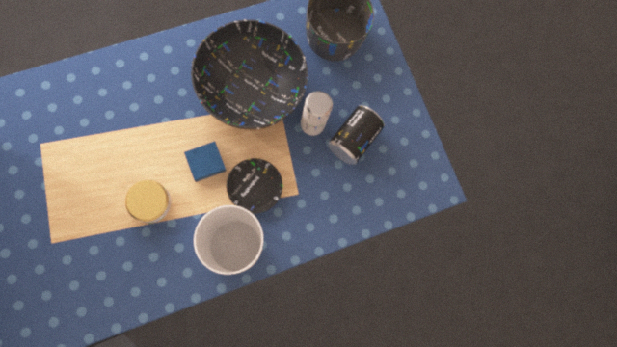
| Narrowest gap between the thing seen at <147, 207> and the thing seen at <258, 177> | 11.6 centimetres |
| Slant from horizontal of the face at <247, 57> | 37 degrees |
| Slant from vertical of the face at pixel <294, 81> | 40 degrees |
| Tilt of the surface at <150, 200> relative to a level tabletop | 0 degrees |
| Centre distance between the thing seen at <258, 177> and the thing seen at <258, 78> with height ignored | 22.2 centimetres |
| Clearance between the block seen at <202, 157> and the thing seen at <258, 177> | 1.1 centimetres |
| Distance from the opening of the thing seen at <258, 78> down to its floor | 8.3 centimetres |
